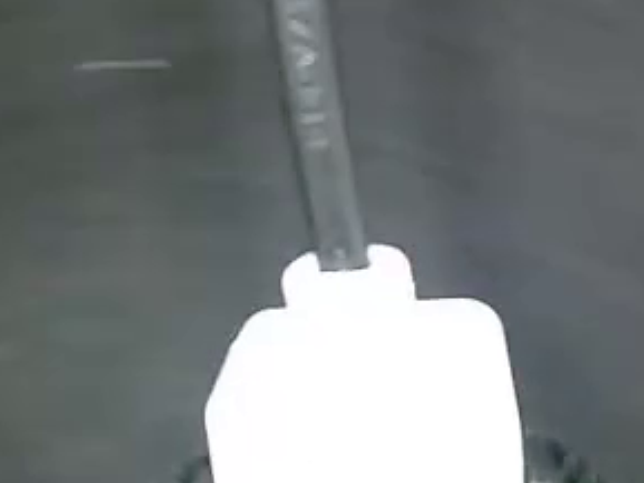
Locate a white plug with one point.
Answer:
(368, 403)

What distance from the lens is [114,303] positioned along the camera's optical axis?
138 millimetres

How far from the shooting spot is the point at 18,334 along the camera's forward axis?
13.9 centimetres

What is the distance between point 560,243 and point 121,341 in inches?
2.39

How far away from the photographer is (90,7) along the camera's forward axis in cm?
12.8

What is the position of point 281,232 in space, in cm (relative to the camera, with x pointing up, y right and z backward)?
(0.1, -0.5, -13.5)

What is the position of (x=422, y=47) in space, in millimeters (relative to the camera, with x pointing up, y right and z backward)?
(24, 13, -129)

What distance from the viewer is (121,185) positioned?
0.134 metres

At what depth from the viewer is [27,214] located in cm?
13.5

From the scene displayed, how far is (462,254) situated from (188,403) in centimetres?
4.3

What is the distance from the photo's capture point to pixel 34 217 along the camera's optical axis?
135mm

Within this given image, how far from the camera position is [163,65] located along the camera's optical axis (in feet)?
0.426

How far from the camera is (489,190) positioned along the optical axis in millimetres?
134

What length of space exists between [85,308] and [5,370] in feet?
0.046

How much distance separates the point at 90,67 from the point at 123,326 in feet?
0.110
